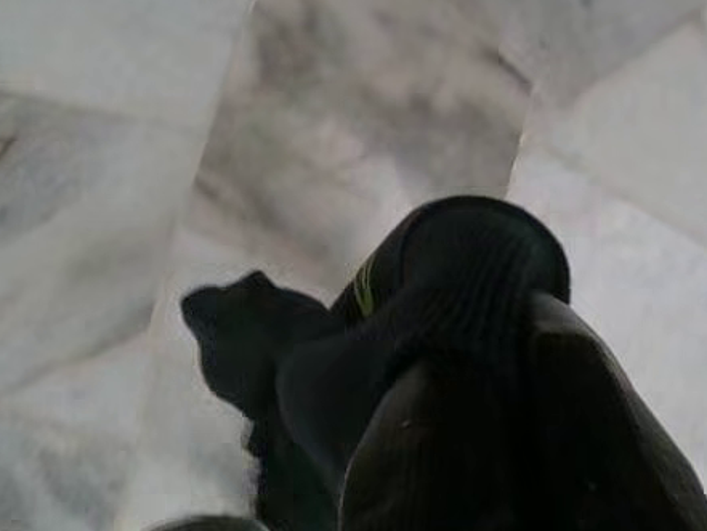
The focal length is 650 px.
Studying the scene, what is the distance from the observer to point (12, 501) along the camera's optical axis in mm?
630

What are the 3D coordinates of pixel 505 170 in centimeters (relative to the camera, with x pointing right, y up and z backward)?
(15.9, 9.8, -66.6)

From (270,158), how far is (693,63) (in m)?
0.47

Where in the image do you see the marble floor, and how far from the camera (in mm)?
[77,185], 674 mm

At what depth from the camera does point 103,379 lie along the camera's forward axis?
0.64 metres

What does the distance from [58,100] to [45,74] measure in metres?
0.03

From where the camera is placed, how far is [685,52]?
688mm

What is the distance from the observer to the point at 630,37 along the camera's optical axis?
68.7cm

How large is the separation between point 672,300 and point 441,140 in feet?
0.95

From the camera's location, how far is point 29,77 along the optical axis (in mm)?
693

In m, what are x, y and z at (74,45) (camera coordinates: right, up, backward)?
(-0.290, 0.230, -0.696)

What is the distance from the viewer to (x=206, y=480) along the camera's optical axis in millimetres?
627

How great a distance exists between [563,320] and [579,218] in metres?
0.62

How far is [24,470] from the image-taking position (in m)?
0.63

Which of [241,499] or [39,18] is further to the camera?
[39,18]

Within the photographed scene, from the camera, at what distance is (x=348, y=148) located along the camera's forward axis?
67.1 cm

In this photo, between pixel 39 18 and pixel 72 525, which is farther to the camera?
pixel 39 18
